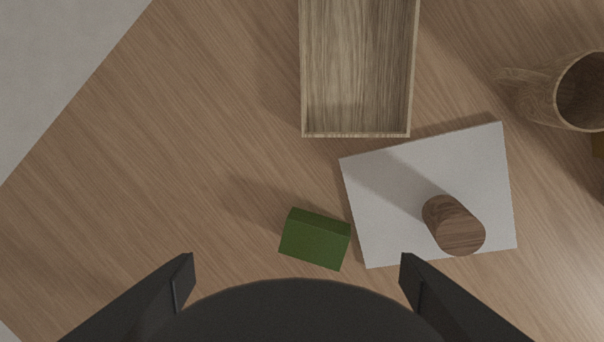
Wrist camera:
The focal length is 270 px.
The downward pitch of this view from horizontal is 72 degrees.
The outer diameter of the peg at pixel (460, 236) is 5 cm.
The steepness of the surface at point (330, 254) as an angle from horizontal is 0 degrees.
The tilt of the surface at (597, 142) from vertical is 0 degrees.
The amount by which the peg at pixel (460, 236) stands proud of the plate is 6 cm.
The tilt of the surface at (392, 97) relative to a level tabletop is 0 degrees.
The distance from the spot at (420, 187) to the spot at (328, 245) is 14 cm.
